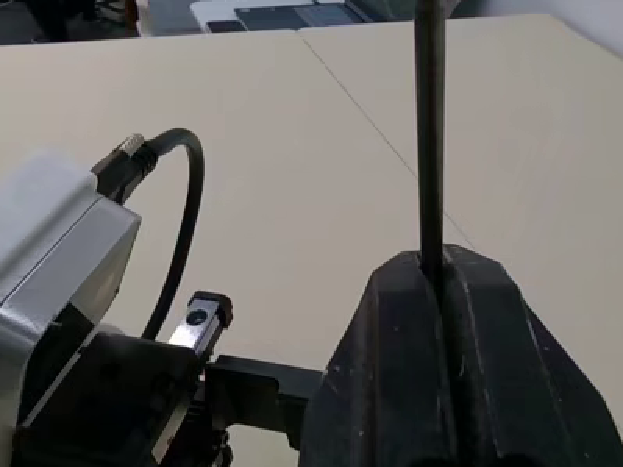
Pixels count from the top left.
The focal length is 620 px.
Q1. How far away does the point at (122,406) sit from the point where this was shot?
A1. Roughly 16.7 centimeters from the viewpoint.

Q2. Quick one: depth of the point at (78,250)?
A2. About 13.4 centimeters from the camera.

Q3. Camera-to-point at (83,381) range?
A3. 17.1 centimeters.

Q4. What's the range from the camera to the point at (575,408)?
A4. About 6.3 centimeters from the camera.

